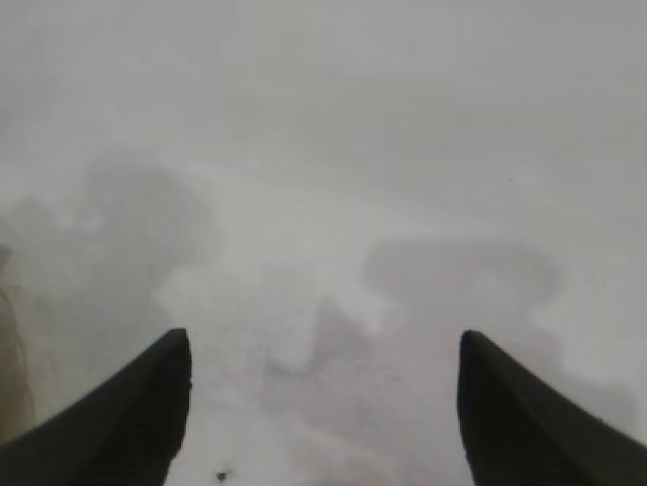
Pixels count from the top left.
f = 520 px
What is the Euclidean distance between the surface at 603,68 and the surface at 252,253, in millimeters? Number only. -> 208
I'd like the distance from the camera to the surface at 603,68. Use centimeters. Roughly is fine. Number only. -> 27
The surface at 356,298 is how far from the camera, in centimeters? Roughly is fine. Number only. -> 28
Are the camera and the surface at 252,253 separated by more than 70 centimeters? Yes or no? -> No.
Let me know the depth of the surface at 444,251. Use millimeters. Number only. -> 268
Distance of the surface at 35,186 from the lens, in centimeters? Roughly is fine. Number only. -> 34
